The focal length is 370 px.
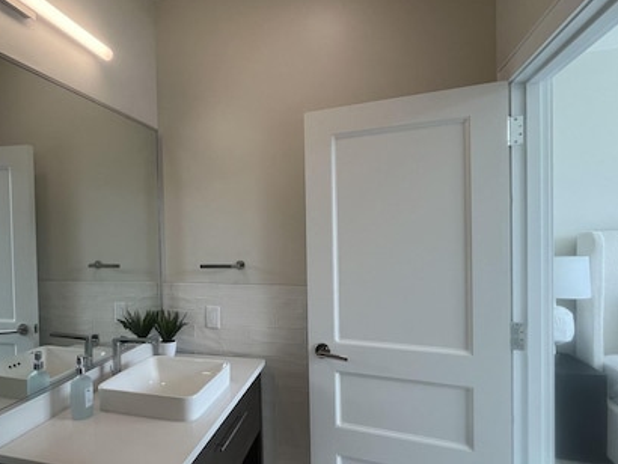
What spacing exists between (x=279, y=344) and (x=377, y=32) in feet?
5.00

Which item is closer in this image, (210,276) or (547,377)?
(547,377)

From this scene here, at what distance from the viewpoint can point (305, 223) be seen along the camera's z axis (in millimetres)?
1787

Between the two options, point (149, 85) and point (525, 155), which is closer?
point (525, 155)

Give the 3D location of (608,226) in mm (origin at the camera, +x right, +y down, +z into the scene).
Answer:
(1555, -18, 2316)

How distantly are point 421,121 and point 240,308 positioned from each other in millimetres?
1167

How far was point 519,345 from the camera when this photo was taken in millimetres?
1541

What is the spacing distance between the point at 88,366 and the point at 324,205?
1191mm

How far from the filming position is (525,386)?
1.56 meters

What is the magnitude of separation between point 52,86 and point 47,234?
536 millimetres

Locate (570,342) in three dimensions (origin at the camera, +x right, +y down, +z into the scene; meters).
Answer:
(1.51, 0.67, 2.51)

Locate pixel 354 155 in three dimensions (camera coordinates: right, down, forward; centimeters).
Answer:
(17, -32, 165)

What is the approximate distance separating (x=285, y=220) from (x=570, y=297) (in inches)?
64.7

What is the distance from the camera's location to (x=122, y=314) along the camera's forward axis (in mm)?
1586

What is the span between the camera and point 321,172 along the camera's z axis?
1668 mm

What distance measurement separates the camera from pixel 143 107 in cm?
181

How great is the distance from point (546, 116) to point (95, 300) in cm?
194

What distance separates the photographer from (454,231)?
1586 millimetres

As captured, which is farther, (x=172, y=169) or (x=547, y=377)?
(x=172, y=169)

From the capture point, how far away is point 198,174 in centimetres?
188

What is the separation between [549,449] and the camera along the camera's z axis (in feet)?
5.15
